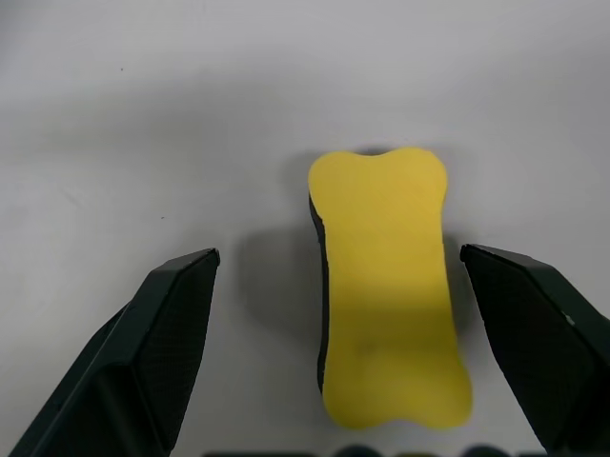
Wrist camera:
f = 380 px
Query: i need the depth for the eraser at pixel <386, 286>
Measure in cm.
Result: About 9.2 cm from the camera.
Query: If I drew a straight line from the eraser at pixel <386, 286> to the point at <373, 193>, how long would it be in cm?
Result: Roughly 2.4 cm in a straight line.
Query: Depth reading at the point at <416, 310> in cm?
Result: I'd estimate 9.0 cm.
Query: What is the depth value of the point at <420, 270> in cm?
Result: Roughly 9.3 cm from the viewpoint.
Query: what is distance of the point at <335, 167> to the camera
Measure in cm.
Result: Maybe 10.2 cm.
